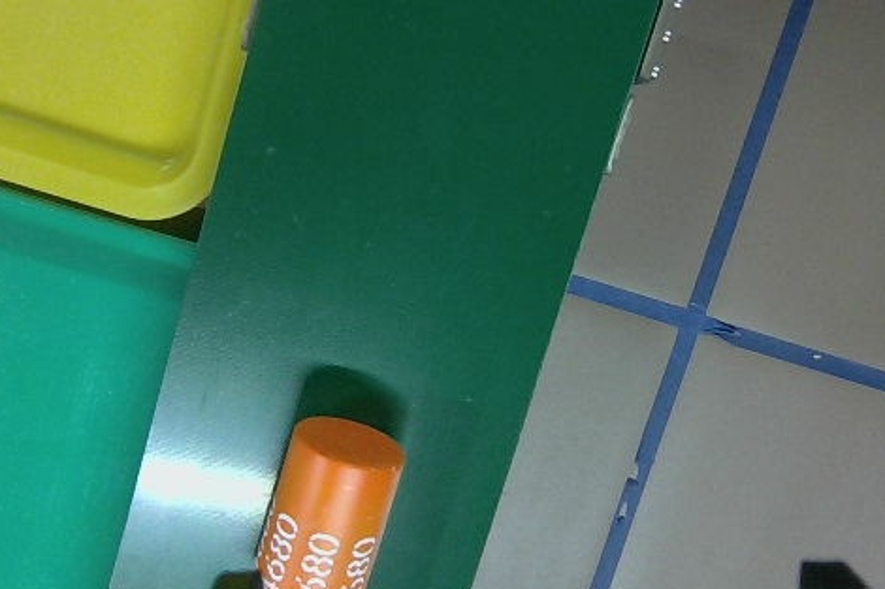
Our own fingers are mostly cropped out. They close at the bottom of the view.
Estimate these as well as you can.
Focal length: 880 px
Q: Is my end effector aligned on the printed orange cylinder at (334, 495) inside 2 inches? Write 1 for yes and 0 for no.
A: 0
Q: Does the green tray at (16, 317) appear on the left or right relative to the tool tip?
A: Left.
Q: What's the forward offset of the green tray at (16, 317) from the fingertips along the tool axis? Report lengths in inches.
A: ~10.3 inches.
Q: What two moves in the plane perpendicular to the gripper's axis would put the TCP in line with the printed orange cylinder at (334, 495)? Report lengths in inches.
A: Left: 2.4 inches / down: 1.9 inches.
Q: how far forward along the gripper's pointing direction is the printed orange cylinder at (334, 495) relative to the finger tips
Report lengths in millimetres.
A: ~171 millimetres.
